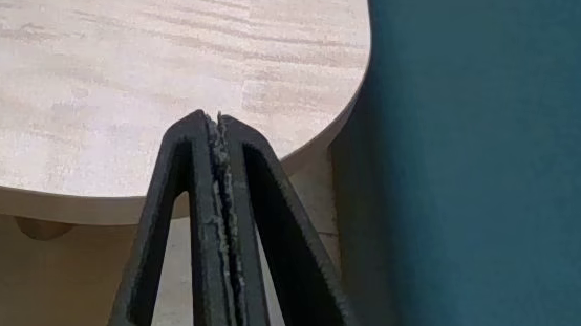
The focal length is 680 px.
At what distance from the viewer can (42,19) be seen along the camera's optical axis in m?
0.334

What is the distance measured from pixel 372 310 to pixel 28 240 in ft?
1.911

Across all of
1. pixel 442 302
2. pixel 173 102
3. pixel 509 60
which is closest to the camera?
pixel 173 102

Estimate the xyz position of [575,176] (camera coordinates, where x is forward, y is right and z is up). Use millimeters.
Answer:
(757, 279, -14)

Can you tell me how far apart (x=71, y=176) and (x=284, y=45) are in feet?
0.426

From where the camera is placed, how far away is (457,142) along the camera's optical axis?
763 millimetres

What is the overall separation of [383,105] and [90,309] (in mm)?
521

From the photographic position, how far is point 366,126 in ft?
2.746

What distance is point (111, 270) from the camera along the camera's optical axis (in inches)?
41.15

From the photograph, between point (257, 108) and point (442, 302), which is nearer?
point (257, 108)

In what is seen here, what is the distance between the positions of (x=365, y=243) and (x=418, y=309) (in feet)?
0.508

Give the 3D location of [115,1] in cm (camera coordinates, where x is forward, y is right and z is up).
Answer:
(35.2, -9.3, 8.6)

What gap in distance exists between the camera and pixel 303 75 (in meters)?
0.331

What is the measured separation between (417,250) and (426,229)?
0.023 meters

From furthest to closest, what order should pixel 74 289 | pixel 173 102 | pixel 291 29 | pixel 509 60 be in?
pixel 74 289 > pixel 509 60 > pixel 291 29 > pixel 173 102

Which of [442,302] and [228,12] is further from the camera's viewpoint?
[442,302]

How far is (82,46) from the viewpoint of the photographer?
32.5 cm

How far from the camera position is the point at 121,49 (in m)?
0.327

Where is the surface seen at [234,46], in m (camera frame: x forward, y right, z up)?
(0.339, -0.029, 0.058)

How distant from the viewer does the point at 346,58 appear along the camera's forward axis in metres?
0.344

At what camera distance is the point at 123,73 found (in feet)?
1.038

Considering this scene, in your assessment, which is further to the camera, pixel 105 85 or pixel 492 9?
pixel 492 9

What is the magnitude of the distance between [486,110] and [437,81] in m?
0.062
